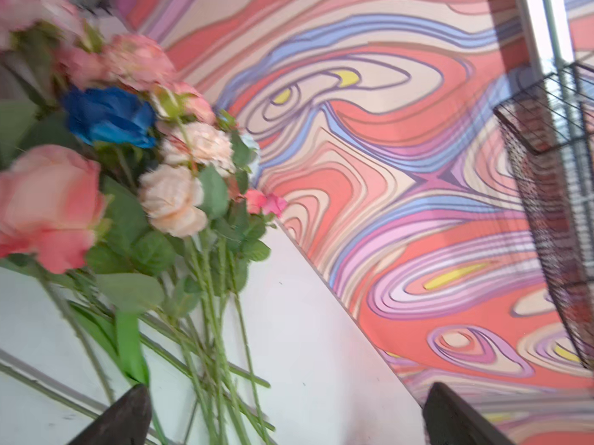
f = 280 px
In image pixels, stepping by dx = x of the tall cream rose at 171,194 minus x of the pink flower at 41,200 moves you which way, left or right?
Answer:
right
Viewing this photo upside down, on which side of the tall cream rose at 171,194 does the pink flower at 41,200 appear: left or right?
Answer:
right
